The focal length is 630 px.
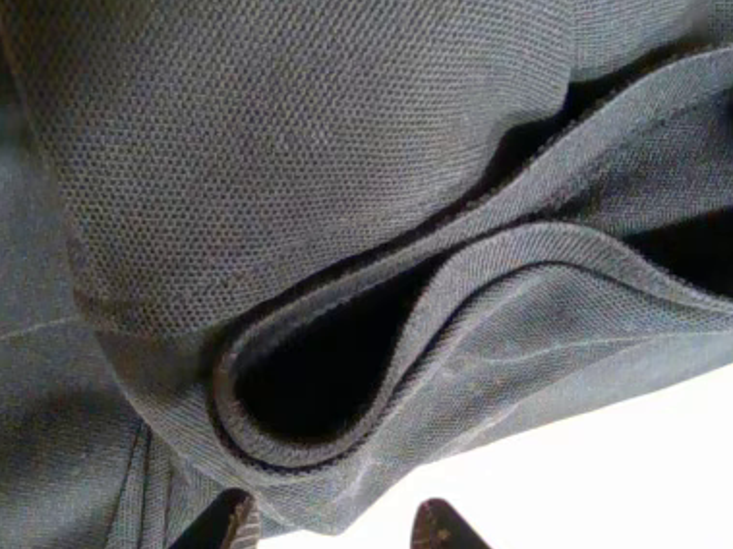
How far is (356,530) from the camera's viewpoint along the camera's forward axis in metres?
0.228

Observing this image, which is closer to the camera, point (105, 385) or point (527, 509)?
point (105, 385)

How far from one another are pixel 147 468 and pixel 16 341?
0.049m

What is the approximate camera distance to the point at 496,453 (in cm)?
23.5

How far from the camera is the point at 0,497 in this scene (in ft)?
0.483

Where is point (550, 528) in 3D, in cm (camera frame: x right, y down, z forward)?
(8.4, 11.7, 28.6)

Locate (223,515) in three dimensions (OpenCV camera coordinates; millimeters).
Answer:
(-19, 31, 80)

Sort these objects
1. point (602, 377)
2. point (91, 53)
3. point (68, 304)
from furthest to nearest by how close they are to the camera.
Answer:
point (602, 377), point (68, 304), point (91, 53)

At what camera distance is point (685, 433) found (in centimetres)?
28.6

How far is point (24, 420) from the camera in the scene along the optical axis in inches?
5.67

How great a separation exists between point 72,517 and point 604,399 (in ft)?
0.606

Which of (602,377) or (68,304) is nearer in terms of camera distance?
(68,304)

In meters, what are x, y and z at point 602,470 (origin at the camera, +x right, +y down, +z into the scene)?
(0.102, 0.086, 0.274)

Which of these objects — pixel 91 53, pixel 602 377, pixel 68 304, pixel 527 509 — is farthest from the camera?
pixel 527 509

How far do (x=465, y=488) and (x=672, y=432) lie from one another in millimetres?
105

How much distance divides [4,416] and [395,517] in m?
0.144

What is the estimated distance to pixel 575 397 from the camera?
0.223 m

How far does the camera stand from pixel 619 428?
260 millimetres

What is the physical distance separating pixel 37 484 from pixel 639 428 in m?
0.229

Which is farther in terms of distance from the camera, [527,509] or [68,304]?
[527,509]

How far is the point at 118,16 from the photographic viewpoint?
0.221 ft

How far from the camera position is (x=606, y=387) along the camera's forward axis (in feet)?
0.751

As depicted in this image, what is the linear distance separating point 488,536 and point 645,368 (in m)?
0.101
